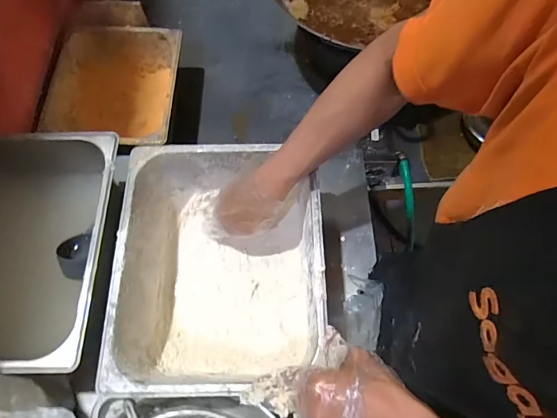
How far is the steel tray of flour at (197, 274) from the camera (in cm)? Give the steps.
Edges: (211, 144), (211, 395)
Actual size ≈ 36.2 cm
Size in the image = 395 − 144 = 251 px
Focal length ≈ 390 px
Depth = focal length × actual size ÷ size in the image = 390 × 36.2 ÷ 251 = 56.2 cm
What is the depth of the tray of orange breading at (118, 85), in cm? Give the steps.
Edges: (49, 85), (174, 85)
Actual size ≈ 29.5 cm
Size in the image = 174 − 49 = 125 px
Depth = focal length × actual size ÷ size in the image = 390 × 29.5 ÷ 125 = 92.0 cm
